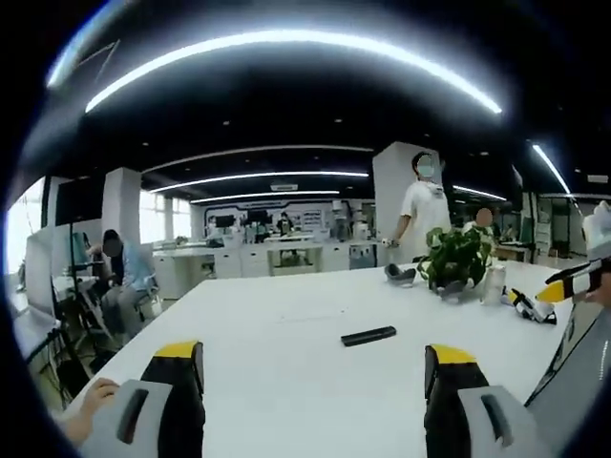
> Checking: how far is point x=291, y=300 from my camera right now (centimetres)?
74.8 cm
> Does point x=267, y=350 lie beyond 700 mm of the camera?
no
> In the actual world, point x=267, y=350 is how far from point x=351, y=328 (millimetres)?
233 mm
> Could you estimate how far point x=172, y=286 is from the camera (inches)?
91.3 in
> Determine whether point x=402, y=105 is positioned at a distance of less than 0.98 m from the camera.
no
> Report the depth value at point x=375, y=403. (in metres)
0.247 m
